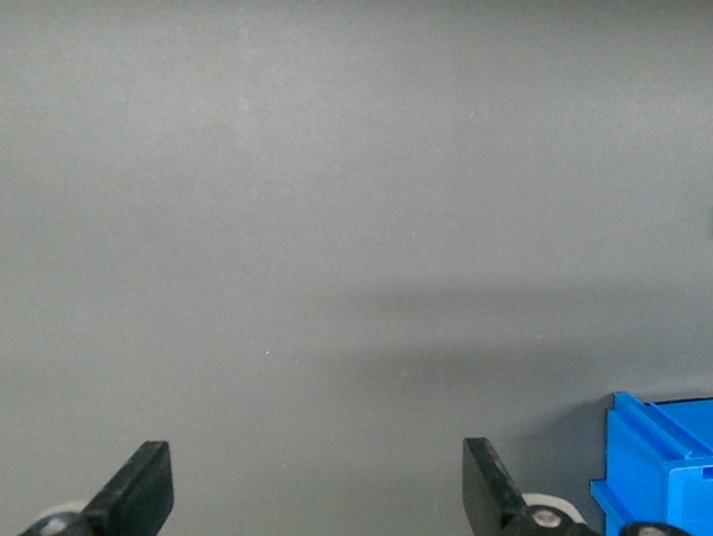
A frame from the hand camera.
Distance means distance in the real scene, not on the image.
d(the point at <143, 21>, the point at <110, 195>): 0.178 m.
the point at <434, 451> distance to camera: 0.591 m.
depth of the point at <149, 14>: 0.497 m.
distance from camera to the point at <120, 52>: 0.503 m.
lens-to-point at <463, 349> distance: 0.568 m.
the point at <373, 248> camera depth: 0.545 m.
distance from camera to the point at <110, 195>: 0.529 m.
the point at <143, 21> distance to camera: 0.498 m.
